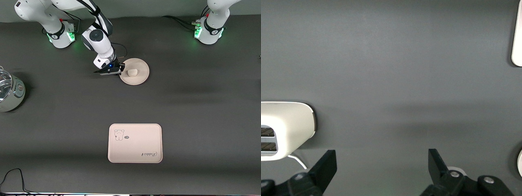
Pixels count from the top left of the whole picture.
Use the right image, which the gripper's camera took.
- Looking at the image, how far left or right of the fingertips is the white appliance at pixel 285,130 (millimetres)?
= 272 to the left
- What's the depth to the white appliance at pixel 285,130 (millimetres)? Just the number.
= 412
